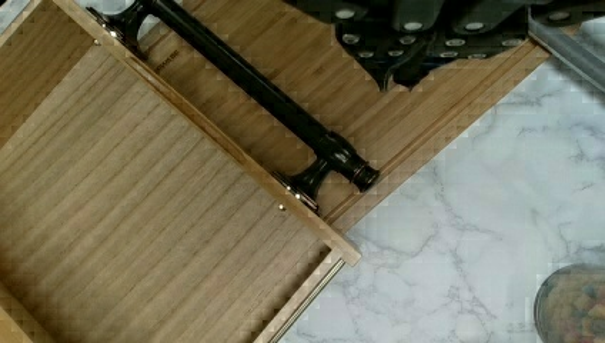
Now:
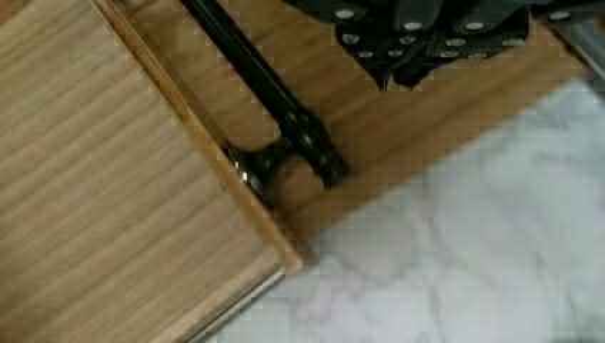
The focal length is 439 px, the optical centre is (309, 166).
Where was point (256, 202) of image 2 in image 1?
[313, 215]
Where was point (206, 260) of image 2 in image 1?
[268, 266]
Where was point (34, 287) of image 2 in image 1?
[128, 318]
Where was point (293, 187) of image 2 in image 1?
[326, 192]
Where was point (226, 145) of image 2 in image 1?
[278, 174]
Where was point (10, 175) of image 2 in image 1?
[82, 229]
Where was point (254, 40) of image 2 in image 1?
[269, 76]
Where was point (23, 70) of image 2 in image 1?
[71, 137]
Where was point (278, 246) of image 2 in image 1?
[340, 245]
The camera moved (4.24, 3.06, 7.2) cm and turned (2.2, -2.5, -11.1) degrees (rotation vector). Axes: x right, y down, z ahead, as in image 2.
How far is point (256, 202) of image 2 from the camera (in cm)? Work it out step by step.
Match in image 1: (313, 215)
Lens distortion: small
With the camera's turn undone = (313, 215) rotated by (-2.2, 2.5, 11.1) degrees = (321, 234)
Shift in x = 321 − 256 = 65 px
Pixels from centre = 321 − 309 = 12 px
Depth = (focal length × move right − pixels from centre × move ahead) / shift = (439 × 4.24 − 12 × 7.2) / 65 = (1861.36 − 86.4) / 65 = 1774.96 / 65 = 27.3 cm
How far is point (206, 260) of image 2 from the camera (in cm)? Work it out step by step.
Match in image 1: (268, 266)
Lens distortion: small
With the camera's turn undone = (268, 266) rotated by (-2.2, 2.5, 11.1) degrees = (267, 275)
Shift in x = 267 − 206 = 61 px
Pixels from centre = 267 − 309 = -42 px
Depth = (focal length × move right − pixels from centre × move ahead) / shift = (439 × 4.24 − (-42) × 7.2) / 61 = (1861.36 − (-302.4)) / 61 = 2163.76 / 61 = 35.5 cm
